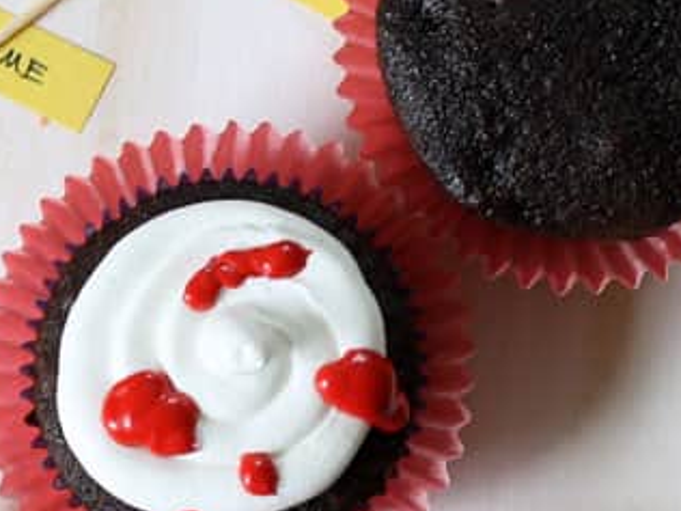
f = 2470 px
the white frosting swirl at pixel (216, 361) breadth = 1.6 inches
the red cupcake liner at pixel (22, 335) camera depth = 12.5 inches
